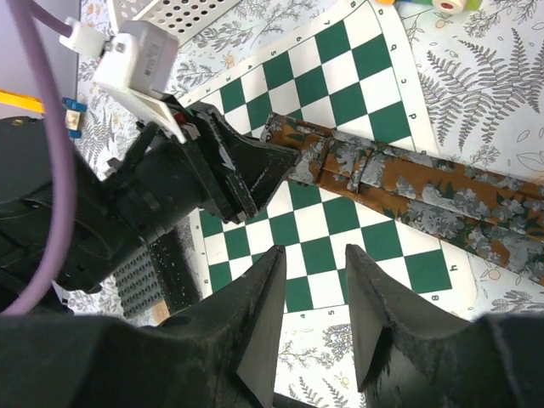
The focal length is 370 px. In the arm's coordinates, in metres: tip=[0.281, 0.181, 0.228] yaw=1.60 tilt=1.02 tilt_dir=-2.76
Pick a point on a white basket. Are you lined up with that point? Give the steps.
White basket: at (189, 19)
Going straight down, the gripper lands at: (435, 238)
Offset right in the picture ≈ -0.295 m
Offset up in the picture ≈ 0.282 m
Picture right, in the arm's axes = (cos(yaw), sin(yaw)) = (cos(1.60), sin(1.60)) = (-0.029, 1.000)
Picture up, in the arm's axes = (-sin(yaw), cos(yaw)) = (-1.000, -0.029)
Move = offset right · picture right + offset up · picture up = -0.295 · (-0.029, 1.000) + 0.282 · (-1.000, -0.029) = (-0.273, -0.303) m
Target = tip + move = (0.281, 0.181) + (-0.273, -0.303) = (0.008, -0.122) m
Length of the move = √((-0.273)² + (-0.303)²) = 0.408 m
Lined up (within 0.02 m)? 0.408 ≥ 0.02, so no
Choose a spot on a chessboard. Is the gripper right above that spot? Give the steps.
Chessboard: at (335, 76)
Going straight down, the gripper lands at: (435, 238)
Offset right in the picture ≈ -0.102 m
Offset up in the picture ≈ 0.174 m
Picture right, in the arm's axes = (cos(yaw), sin(yaw)) = (cos(1.60), sin(1.60)) = (-0.029, 1.000)
Picture up, in the arm's axes = (-sin(yaw), cos(yaw)) = (-1.000, -0.029)
Move = offset right · picture right + offset up · picture up = -0.102 · (-0.029, 1.000) + 0.174 · (-1.000, -0.029) = (-0.171, -0.107) m
Target = tip + move = (0.281, 0.181) + (-0.171, -0.107) = (0.110, 0.074) m
Length of the move = √((-0.171)² + (-0.107)²) = 0.202 m
Lined up (within 0.02 m)? 0.202 ≥ 0.02, so no
